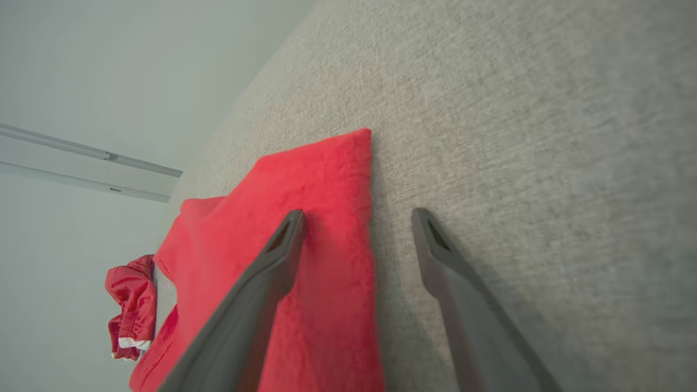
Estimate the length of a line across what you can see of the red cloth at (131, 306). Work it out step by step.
Physical size ≈ 15.7 cm
Edges: (128, 263), (135, 359)
Apparent size = √((135 - 128)² + (359 - 263)²) = 96 px
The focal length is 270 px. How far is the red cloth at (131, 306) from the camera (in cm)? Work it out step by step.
Depth = focal length × physical size / apparent size = 270 × 15.7 / 96 = 44.2 cm
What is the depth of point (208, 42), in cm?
59.3
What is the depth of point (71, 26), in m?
0.536
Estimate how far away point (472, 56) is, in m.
0.099
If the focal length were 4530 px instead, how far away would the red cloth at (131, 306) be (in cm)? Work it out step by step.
Depth = focal length × physical size / apparent size = 4530 × 15.7 / 96 = 740.8 cm
